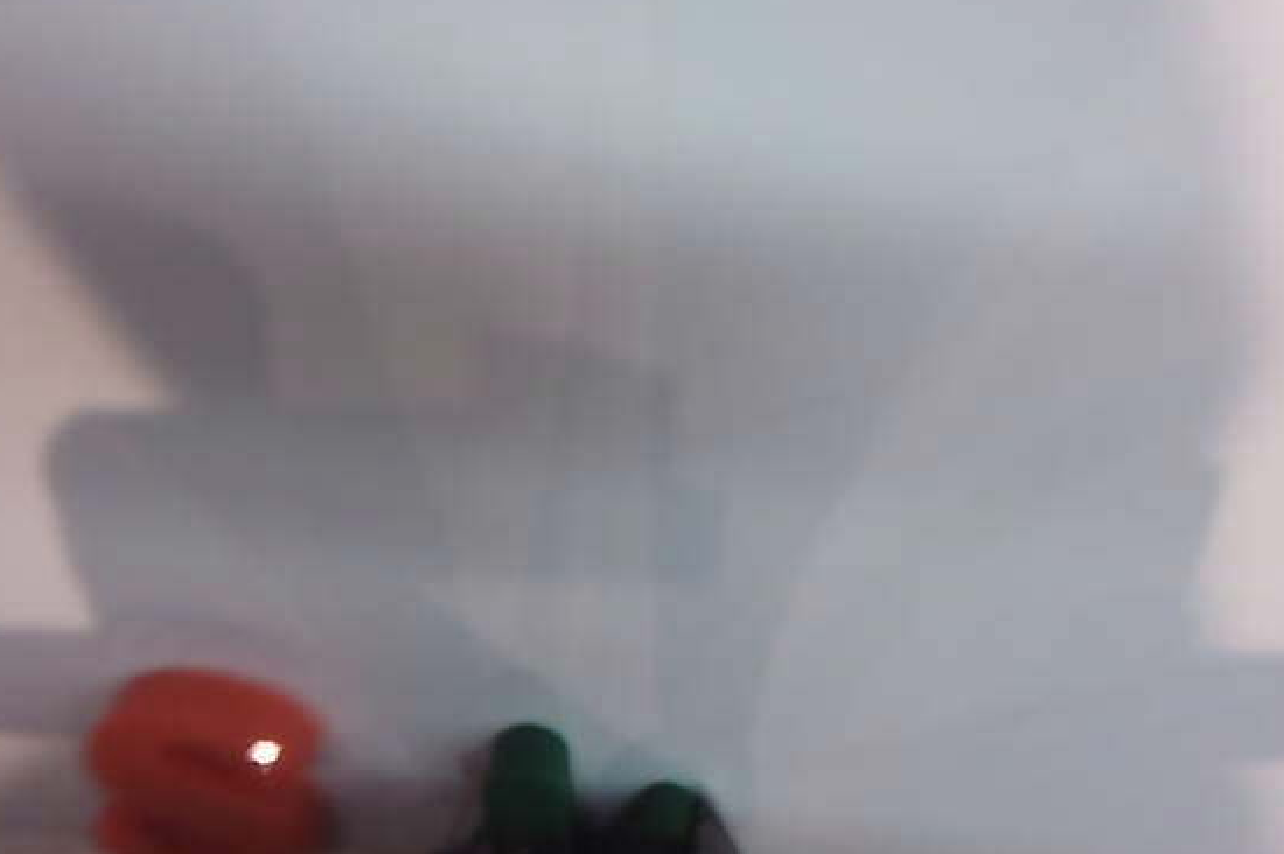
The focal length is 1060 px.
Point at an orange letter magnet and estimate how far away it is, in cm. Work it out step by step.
Location: (201, 782)
Endpoints: (92, 782), (321, 782)
Span in the image = 321 - 92 = 229 px
Real span ≈ 2.0 cm
Distance = focal length × real span / span in the image = 1060 × 2.0 / 229 = 9.3 cm
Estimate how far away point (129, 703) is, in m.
0.092
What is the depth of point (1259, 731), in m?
0.093
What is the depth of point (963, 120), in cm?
6.7
